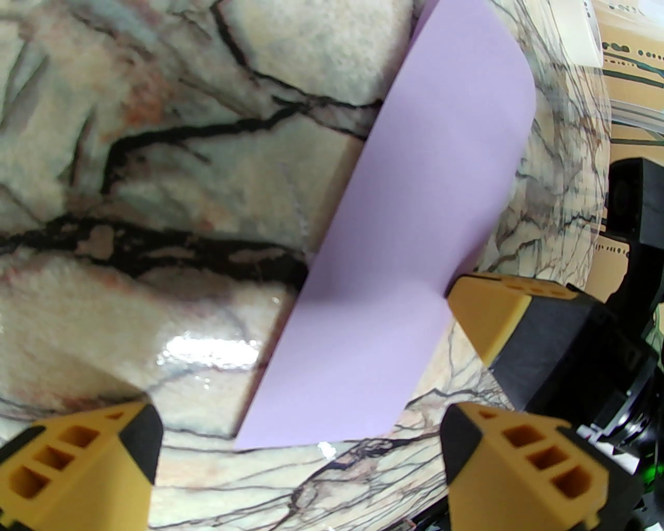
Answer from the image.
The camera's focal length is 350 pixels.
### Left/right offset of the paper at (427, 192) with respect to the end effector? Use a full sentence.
Seen from the wrist camera, the paper at (427, 192) is offset from the fingertips by 2.2 inches right.

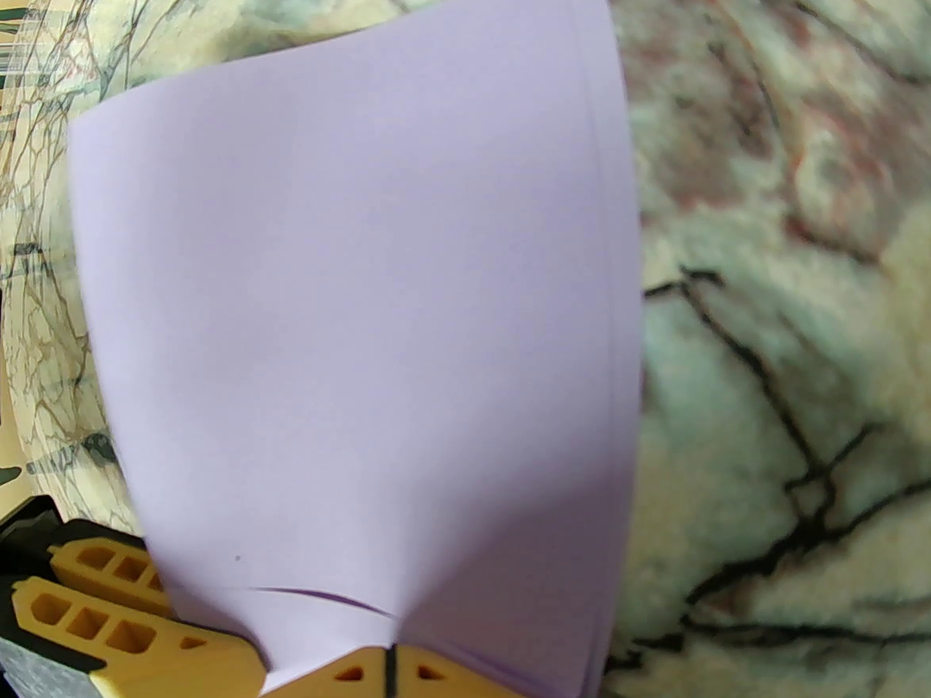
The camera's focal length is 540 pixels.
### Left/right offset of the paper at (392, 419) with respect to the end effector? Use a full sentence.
Seen from the wrist camera, the paper at (392, 419) is offset from the fingertips by 0.1 inches left.

